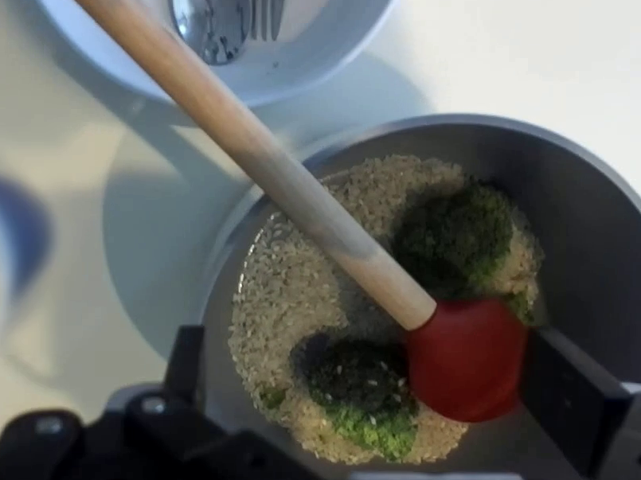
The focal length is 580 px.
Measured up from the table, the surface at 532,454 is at two inches.
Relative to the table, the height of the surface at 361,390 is two inches.
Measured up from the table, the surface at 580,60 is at zero inches.
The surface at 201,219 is zero inches above the table.
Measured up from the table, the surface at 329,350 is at one inch.
